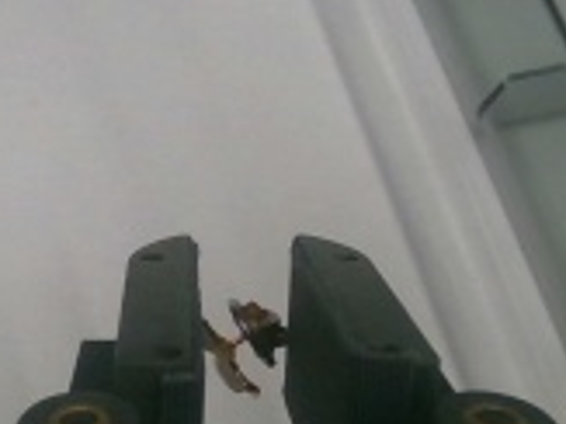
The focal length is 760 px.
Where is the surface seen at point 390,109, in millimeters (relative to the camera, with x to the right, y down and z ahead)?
(25, -25, 193)

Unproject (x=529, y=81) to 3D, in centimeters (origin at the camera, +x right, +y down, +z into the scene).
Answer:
(5.0, -2.7, 16.7)

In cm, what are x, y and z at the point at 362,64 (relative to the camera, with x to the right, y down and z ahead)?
(1.9, -3.7, 19.6)

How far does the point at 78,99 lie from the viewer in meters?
0.17

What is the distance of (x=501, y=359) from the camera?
0.573 feet

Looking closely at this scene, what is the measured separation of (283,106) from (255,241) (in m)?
0.04

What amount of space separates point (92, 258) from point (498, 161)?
0.10m

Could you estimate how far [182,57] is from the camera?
0.604 feet

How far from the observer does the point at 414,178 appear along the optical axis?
18.7 cm

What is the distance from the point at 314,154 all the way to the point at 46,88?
65 mm

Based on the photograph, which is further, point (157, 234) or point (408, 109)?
point (408, 109)

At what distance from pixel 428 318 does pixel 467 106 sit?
5.5 centimetres

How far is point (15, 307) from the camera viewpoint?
15.1 cm

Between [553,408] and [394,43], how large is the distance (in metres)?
0.10

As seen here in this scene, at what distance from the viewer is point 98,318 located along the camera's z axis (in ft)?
0.51

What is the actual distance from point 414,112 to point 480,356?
0.06 metres

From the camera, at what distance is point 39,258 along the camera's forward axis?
15.6 cm

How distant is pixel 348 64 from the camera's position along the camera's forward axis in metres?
0.20

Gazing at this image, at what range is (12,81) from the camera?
0.559ft
